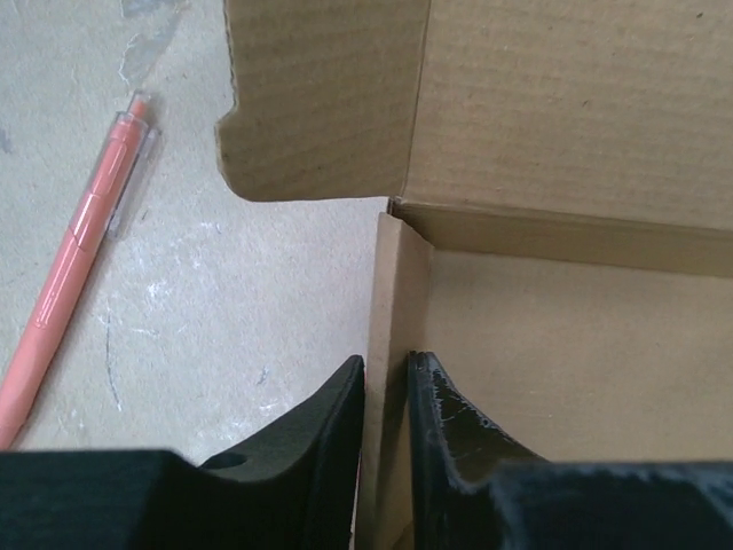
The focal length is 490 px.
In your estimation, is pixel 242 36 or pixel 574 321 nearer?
pixel 242 36

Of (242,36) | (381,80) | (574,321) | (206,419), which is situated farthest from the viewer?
(206,419)

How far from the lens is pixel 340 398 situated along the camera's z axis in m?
0.105

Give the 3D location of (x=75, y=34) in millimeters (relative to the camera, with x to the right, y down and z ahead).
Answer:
(-115, -96, 209)

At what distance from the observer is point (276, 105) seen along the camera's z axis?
0.277 ft

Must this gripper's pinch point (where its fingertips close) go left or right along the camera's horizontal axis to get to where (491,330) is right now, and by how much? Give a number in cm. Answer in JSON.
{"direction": "right", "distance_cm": 3.6}

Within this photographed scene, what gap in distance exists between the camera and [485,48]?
105mm

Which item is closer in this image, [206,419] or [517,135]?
[517,135]

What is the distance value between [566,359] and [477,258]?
4.7 cm

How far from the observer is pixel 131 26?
0.679 feet

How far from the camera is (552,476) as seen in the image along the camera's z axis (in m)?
0.031

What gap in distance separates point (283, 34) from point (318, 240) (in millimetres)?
114

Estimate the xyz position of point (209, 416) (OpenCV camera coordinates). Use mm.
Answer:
(-58, 53, 191)

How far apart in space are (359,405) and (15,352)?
0.148 m

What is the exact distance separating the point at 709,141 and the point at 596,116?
0.028m

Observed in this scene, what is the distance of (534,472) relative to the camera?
0.104ft

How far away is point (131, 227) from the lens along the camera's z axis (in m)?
0.200

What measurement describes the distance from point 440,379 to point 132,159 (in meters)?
0.150

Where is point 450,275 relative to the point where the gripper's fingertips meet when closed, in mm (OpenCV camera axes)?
(21, -25, 21)

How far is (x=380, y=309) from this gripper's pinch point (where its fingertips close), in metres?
0.034

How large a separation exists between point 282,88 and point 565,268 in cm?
12.0

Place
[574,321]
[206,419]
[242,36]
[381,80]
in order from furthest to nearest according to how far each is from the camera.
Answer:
[206,419]
[574,321]
[381,80]
[242,36]

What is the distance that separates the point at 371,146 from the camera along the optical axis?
103mm

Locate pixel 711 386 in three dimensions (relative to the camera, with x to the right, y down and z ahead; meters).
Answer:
(0.123, 0.040, 0.161)

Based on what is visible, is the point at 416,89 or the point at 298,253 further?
the point at 298,253

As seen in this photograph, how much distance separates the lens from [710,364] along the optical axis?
0.527 feet

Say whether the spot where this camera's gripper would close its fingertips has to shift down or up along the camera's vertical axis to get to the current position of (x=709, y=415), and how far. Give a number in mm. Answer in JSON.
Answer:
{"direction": "down", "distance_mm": 24}
